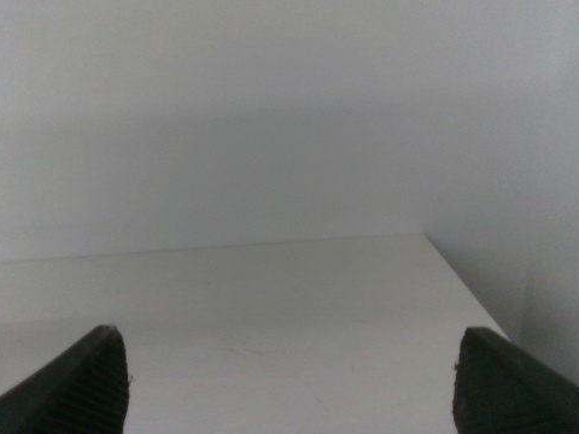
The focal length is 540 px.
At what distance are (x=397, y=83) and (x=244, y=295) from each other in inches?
11.40

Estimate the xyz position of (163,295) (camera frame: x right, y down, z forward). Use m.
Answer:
(-0.130, 0.082, 0.559)

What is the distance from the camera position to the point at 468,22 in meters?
0.598

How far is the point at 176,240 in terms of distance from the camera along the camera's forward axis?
2.188ft

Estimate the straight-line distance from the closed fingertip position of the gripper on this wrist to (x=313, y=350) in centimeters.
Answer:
35.4

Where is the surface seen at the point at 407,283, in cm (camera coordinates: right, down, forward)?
(12.0, 6.9, 56.6)

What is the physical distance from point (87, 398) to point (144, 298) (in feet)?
1.574

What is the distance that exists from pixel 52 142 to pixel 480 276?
55.1 centimetres

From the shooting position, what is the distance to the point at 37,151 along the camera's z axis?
0.607m

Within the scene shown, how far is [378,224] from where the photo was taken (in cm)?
67.9

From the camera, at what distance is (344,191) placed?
0.658 metres

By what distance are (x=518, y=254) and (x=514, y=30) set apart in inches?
10.87

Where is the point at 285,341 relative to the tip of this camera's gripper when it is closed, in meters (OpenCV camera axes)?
(-0.005, 0.077, 0.356)

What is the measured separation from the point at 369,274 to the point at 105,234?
31.8 cm

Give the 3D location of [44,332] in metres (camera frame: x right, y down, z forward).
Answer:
(-0.230, 0.108, 0.504)

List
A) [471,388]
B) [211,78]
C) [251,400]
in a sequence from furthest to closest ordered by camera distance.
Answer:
[211,78], [251,400], [471,388]

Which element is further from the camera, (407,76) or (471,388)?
(407,76)

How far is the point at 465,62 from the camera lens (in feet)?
2.012

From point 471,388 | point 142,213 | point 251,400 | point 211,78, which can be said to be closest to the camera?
point 471,388

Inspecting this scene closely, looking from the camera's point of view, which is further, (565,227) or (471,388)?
(565,227)

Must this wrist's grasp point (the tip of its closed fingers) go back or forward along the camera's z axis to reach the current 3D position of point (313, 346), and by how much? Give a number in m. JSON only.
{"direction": "forward", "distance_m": 0.347}

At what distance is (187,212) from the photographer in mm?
653

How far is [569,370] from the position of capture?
0.643m

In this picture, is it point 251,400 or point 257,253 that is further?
point 257,253

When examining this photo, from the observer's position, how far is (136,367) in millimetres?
449

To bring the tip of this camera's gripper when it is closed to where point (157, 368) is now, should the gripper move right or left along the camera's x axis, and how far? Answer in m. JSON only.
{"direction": "left", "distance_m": 0.110}

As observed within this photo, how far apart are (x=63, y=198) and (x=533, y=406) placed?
623mm
